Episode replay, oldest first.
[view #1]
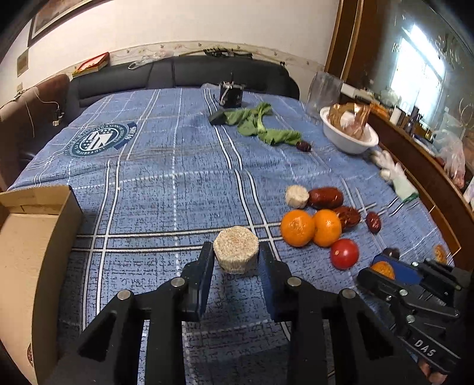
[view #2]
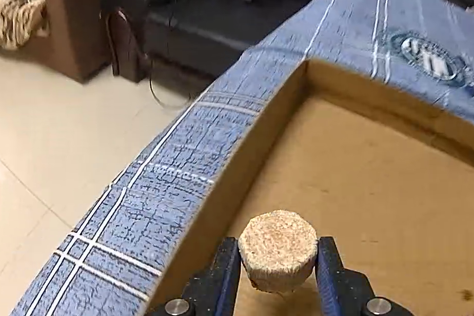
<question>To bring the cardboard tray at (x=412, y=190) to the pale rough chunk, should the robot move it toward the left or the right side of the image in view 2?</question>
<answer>Left.</answer>
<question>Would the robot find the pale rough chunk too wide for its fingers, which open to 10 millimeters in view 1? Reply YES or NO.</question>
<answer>YES.</answer>
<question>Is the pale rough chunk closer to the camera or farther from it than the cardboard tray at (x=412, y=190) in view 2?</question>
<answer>Closer.</answer>
